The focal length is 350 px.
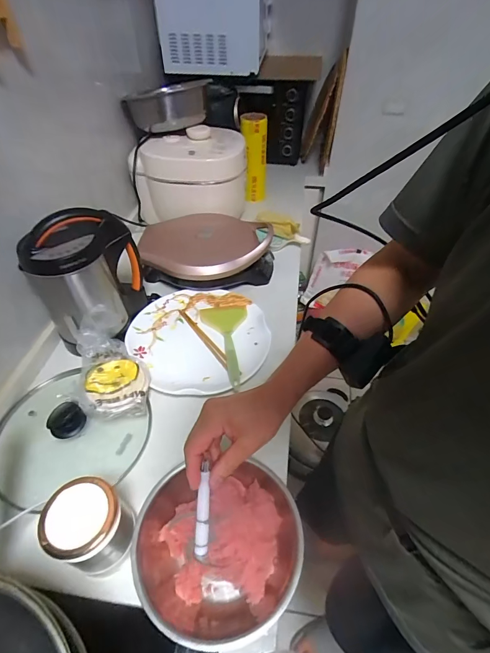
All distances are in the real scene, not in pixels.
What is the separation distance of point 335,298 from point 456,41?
1.52m

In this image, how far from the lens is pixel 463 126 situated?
0.30m

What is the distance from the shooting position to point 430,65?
134.1 cm

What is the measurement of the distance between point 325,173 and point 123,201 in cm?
86.5

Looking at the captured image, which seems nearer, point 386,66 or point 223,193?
point 223,193

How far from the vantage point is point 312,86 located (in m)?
1.54

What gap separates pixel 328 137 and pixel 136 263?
101.8 cm

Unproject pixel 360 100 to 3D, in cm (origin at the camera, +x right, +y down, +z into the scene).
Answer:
(43.8, -85.8, 130.6)

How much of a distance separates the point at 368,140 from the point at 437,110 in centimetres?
32.4

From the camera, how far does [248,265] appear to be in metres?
0.89

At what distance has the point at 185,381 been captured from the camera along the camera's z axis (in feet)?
2.33

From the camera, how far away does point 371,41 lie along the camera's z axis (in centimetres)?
117.9

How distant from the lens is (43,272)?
61.8 centimetres

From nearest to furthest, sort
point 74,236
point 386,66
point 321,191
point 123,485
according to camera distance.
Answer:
point 123,485 < point 74,236 < point 386,66 < point 321,191

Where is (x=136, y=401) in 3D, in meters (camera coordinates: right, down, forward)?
(-0.201, 0.138, 0.639)

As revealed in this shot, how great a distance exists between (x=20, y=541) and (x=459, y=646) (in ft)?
1.92

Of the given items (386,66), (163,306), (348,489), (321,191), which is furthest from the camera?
(321,191)

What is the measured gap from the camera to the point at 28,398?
0.68 m

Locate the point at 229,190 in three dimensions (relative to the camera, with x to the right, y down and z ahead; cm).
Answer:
(-4.8, -43.0, 109.0)

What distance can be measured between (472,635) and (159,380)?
57.3 centimetres

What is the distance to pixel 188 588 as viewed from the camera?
478 mm

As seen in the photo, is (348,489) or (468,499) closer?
(468,499)

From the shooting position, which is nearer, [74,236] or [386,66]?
[74,236]
